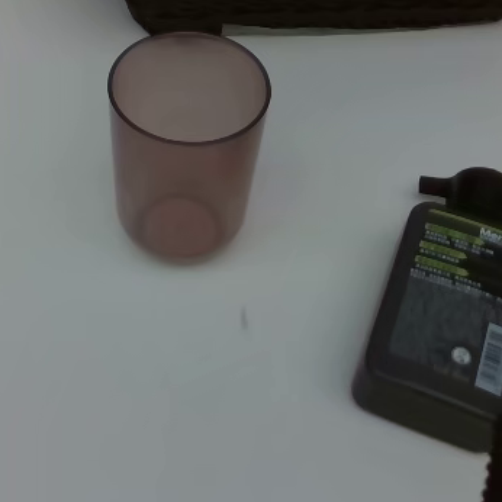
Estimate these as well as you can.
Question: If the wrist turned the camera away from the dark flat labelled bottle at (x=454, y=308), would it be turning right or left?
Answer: Left

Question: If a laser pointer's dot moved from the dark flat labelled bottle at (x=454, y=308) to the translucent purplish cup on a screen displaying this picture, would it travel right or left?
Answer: Left

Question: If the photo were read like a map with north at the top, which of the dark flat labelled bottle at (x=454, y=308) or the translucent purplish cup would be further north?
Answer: The translucent purplish cup

